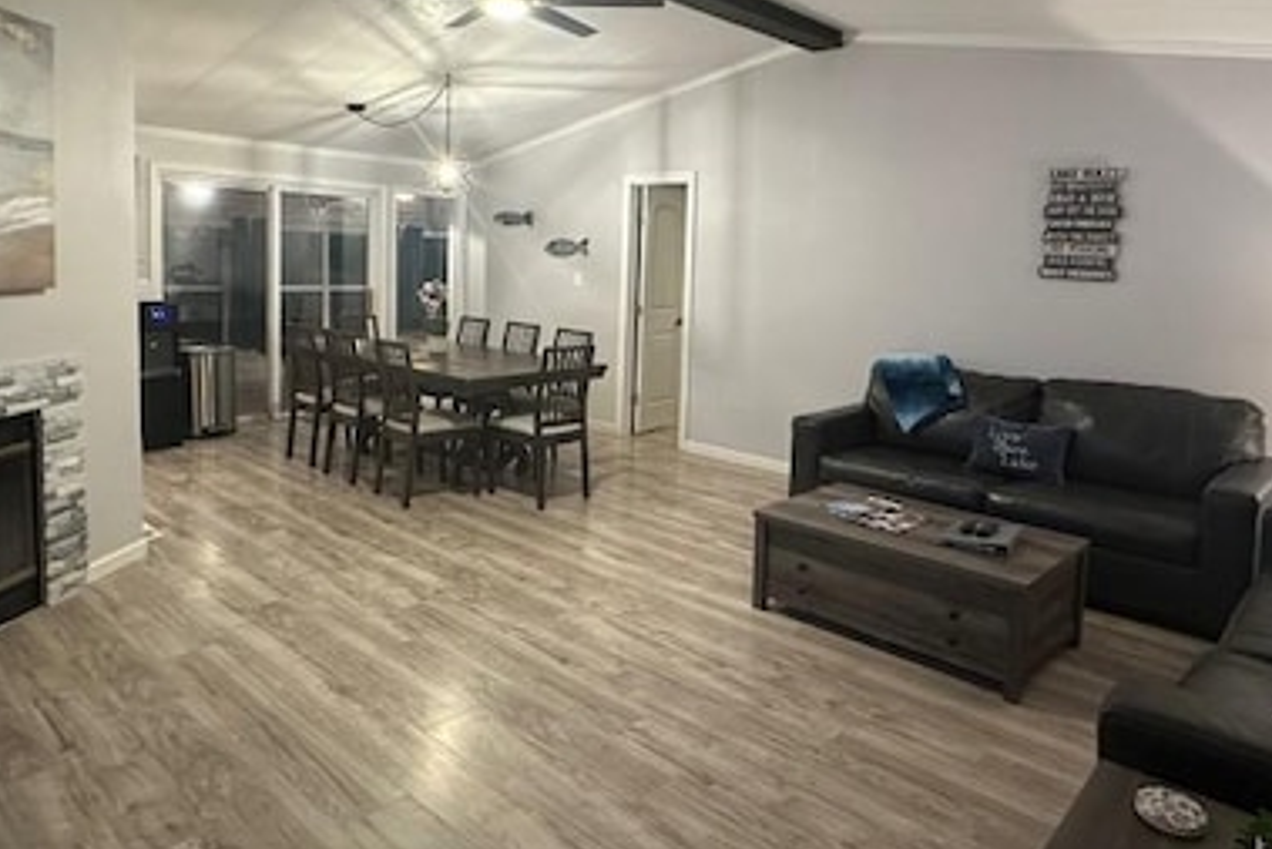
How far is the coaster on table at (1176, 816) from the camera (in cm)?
156.3
